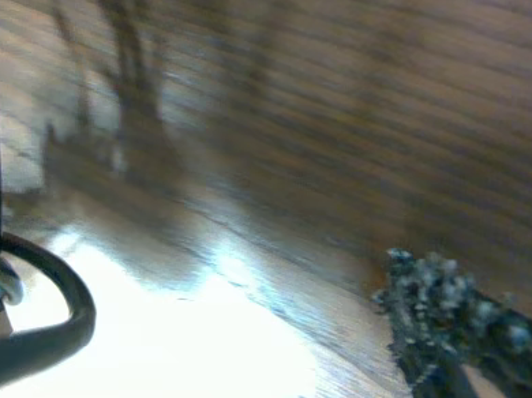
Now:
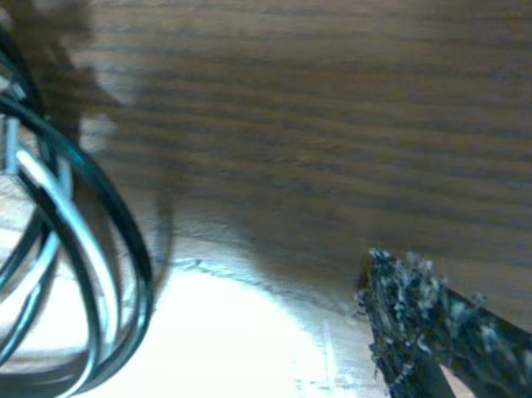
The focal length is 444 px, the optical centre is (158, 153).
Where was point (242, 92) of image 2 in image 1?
[460, 123]
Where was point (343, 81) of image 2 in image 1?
out of view
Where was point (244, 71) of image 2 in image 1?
[471, 102]
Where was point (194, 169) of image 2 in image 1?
[377, 188]
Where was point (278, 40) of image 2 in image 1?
[523, 79]
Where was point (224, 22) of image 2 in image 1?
[464, 45]
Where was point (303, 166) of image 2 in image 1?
[505, 218]
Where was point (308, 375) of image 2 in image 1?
out of view
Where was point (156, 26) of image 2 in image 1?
[383, 30]
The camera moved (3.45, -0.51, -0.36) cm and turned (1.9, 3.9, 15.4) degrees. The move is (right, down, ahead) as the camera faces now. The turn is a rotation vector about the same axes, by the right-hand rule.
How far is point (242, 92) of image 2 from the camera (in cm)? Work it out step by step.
Same point in image 1: (460, 123)
Lens distortion: small
With the camera's turn undone = (460, 123) rotated by (-1.9, -3.9, -15.4) degrees = (401, 67)
Disparity in x = 401 − 242 = 159 px
Pixels from centre = 401 − 158 = 243 px
Depth = (focal length × move right − pixels from centre × move ahead) ÷ disparity = (444 × 3.45 − 243 × (-0.36)) ÷ 159 = (1531.8 − (-87.48)) ÷ 159 = 1619.28 ÷ 159 = 10.2 cm
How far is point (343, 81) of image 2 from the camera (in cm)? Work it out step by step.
Same point in image 1: out of view, so can't triangulate
Depth ≈ 9.5 cm
